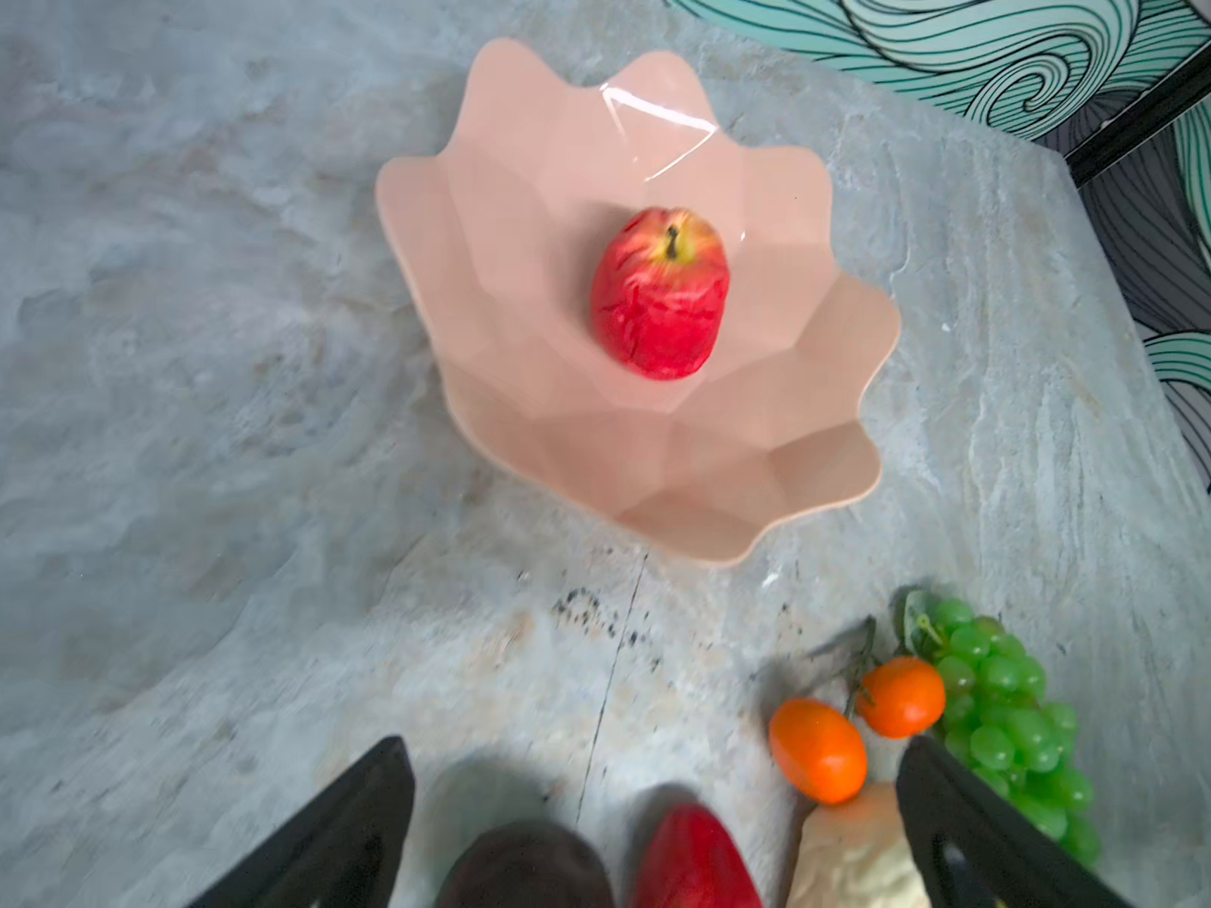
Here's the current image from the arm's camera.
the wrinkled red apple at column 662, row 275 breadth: 62mm
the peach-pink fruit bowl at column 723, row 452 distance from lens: 269mm
